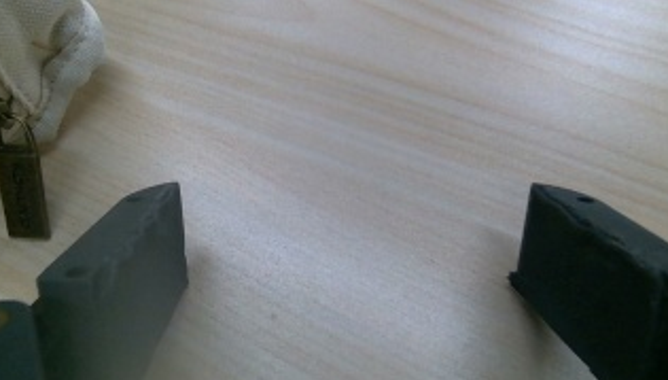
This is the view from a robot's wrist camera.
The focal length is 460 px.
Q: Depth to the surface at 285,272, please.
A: It's 107 millimetres away.
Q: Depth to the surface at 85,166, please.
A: It's 118 millimetres away.
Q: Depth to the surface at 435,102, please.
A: It's 133 millimetres away.
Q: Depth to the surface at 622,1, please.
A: It's 156 millimetres away.
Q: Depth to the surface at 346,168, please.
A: It's 121 millimetres away.
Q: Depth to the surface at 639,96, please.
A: It's 137 millimetres away.
